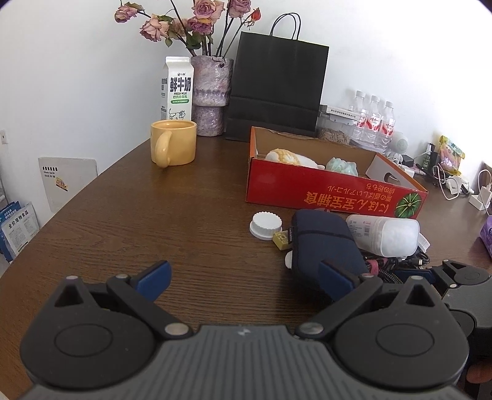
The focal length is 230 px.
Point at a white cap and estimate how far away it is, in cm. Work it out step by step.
Position in the image: (265, 222)
Endpoints: (252, 220), (279, 231)
Apparent span = sqrt((279 - 252)**2 + (231 - 220)**2) = 29 px
Physical span ~ 3.6 cm
Distance from the camera = focal length * physical span / apparent span = 230 * 3.6 / 29 = 28.6 cm
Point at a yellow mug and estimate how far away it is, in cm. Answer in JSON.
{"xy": [173, 139], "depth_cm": 40.5}
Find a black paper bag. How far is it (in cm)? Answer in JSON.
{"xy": [279, 74], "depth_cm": 56.0}
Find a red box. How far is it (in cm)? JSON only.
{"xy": [383, 190], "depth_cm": 31.9}
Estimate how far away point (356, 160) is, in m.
0.526
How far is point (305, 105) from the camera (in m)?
0.592
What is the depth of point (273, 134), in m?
0.507
